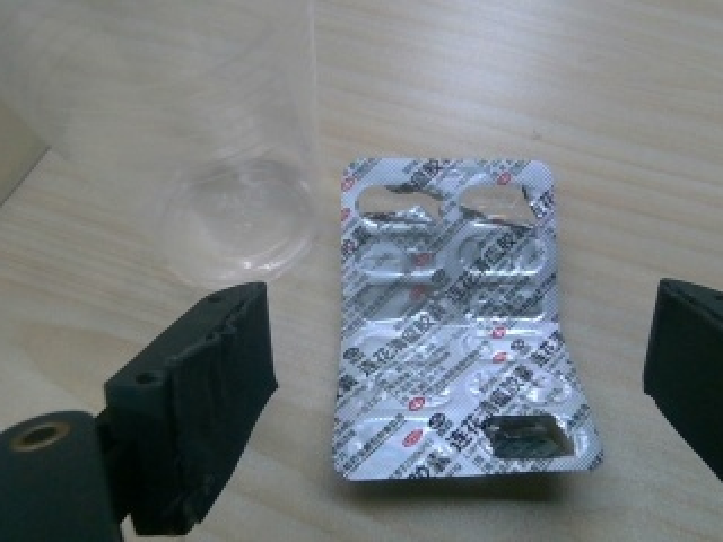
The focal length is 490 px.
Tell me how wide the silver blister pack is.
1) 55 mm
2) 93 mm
1
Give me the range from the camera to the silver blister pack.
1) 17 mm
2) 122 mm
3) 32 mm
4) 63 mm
2
